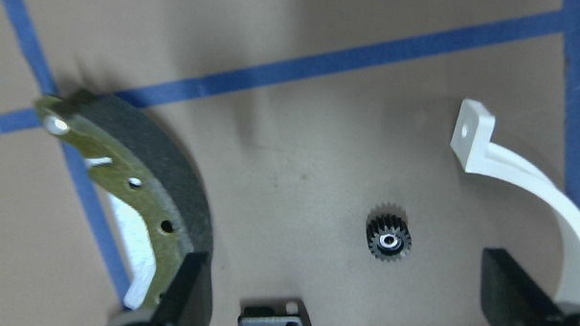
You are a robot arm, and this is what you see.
Quick one: depth of the bearing gear?
=> 0.222 m.
Check whether the bearing gear lies right of the TCP.
=> Yes.
